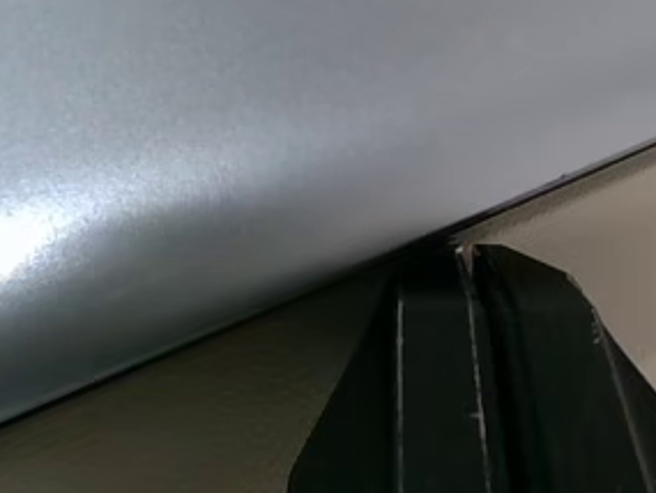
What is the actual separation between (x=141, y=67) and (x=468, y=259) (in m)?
0.04

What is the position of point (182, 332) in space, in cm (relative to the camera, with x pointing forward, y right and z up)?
(8.6, -1.4, -0.8)

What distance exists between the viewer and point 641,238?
0.346ft

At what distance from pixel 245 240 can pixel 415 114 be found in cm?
2.2

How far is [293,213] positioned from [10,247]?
25 millimetres

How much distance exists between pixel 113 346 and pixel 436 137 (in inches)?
1.46

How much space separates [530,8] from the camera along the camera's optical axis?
93mm

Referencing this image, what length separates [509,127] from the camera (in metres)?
0.09

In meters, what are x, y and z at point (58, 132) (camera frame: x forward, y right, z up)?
(0.083, -0.024, 0.010)

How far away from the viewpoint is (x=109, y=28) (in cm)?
8.5

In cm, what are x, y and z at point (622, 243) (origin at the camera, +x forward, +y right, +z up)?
(10.4, 3.4, 0.0)

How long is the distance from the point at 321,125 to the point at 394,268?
0.052 feet

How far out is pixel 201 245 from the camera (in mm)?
82

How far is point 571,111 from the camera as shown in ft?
0.30

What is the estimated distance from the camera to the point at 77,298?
0.253 ft

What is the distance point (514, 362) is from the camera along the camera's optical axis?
73mm

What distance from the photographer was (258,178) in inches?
3.39
